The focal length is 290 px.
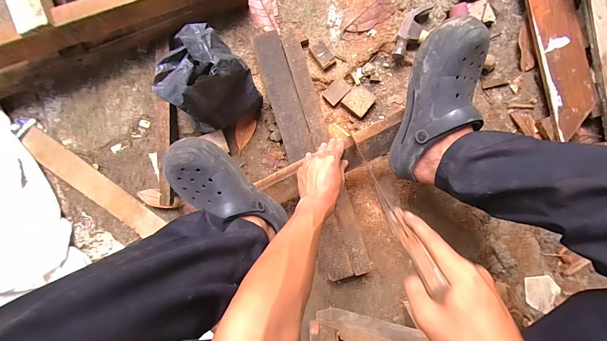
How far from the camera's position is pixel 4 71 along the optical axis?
611 mm

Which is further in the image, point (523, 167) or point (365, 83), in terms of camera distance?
point (365, 83)

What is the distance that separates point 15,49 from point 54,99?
0.137m

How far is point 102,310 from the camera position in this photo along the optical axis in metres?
0.226

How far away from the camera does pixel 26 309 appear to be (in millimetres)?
209

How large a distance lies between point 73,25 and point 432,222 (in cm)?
85.0

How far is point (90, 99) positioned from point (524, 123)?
99.9 centimetres

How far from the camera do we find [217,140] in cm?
65.3

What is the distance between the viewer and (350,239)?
61.2 centimetres

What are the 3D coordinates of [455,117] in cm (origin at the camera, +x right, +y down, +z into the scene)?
(23.0, -8.0, 43.2)

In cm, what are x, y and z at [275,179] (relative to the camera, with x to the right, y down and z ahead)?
(-5.6, 1.8, 57.7)

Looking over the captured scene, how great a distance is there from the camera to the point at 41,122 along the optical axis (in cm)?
67.6

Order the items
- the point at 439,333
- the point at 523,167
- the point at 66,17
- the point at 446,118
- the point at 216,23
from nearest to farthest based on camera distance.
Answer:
the point at 439,333
the point at 523,167
the point at 446,118
the point at 66,17
the point at 216,23

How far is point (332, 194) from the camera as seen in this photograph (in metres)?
0.469

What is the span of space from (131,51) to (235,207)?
473mm

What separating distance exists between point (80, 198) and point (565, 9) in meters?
1.167

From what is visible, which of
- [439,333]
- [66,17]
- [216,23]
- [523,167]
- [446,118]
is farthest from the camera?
[216,23]

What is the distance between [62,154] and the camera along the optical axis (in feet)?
2.195

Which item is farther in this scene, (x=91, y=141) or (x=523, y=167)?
(x=91, y=141)

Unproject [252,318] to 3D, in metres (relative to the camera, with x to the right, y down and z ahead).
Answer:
(-0.043, 0.127, 0.244)

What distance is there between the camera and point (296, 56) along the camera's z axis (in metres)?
0.613

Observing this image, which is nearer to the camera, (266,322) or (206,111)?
(266,322)

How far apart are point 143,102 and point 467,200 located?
0.700 metres
